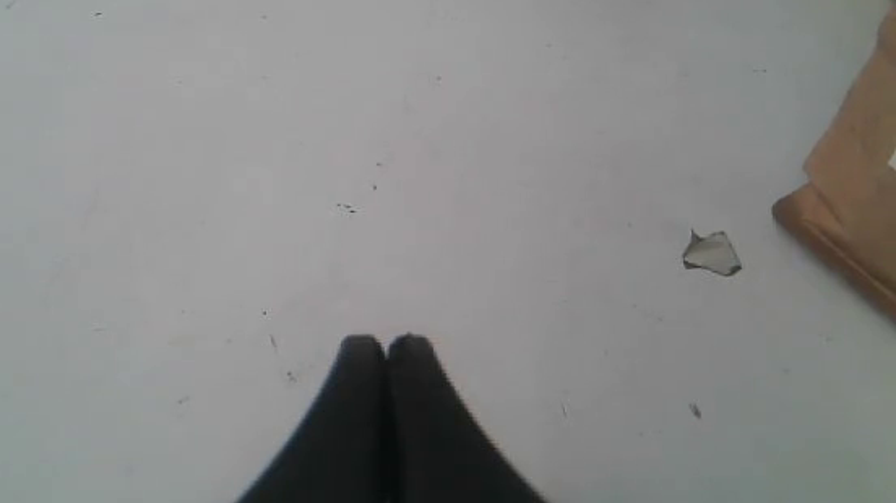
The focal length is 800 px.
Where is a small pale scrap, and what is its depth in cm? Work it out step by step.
Pixel: (713, 253)
Opposite edges: (684, 252), (736, 255)
Size in the image = √((736 − 684)² + (255 − 252)²) = 52 px
Real size ≈ 1.9 cm
Distance = focal length × real size / size in the image = 800 × 1.9 / 52 = 29.2 cm
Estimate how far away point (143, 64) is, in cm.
41.5
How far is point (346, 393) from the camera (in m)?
0.096
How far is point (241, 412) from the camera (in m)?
0.267
